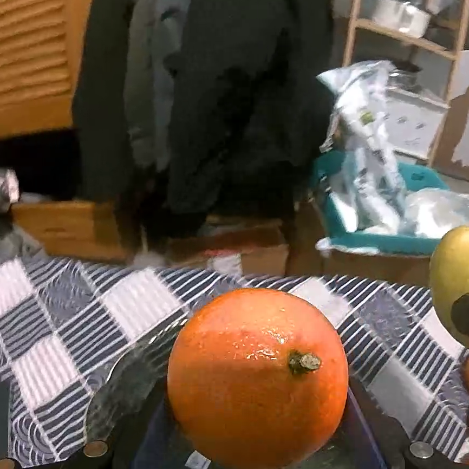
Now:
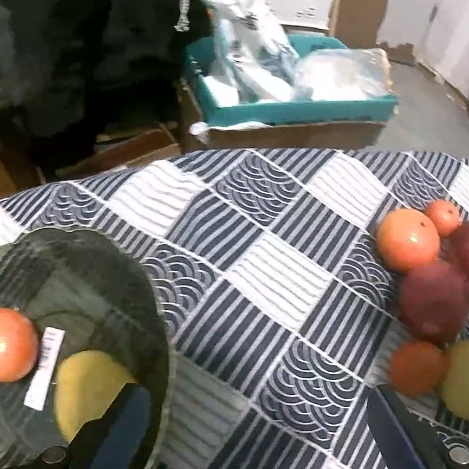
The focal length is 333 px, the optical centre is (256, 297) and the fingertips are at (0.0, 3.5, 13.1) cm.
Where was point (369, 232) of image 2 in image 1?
[460, 363]
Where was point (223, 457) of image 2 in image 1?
out of view
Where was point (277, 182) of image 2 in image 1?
[401, 314]
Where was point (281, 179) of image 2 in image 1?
[404, 312]
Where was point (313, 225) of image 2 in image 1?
[423, 353]
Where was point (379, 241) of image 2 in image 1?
[466, 372]
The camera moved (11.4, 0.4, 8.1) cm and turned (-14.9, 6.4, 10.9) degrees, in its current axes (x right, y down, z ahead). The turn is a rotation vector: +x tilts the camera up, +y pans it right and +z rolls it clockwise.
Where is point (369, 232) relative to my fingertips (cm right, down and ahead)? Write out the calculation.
Match in image 1: (460, 363)
Lens distortion: too large to triangulate
Depth by eye ≈ 33.9 cm
Right of the camera ≈ 12.2 cm
Down from the camera ≈ -7.1 cm
From the fingertips = (right, down, depth) - fingertips = (12.2, -7.1, 33.9) - (0.0, 3.5, 13.1) = (12.2, -10.6, 20.8) cm
Would closing now pinch that exact spot? no
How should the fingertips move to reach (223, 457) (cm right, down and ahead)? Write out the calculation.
Match in image 1: out of view, so can't triangulate
Depth by eye ≈ 21.1 cm
Right of the camera ≈ -2.3 cm
Down from the camera ≈ 11.1 cm
From the fingertips = (right, down, depth) - fingertips = (-2.3, 11.1, 21.1) - (0.0, 3.5, 13.1) = (-2.3, 7.6, 8.0) cm
Would closing now pinch that exact spot? no
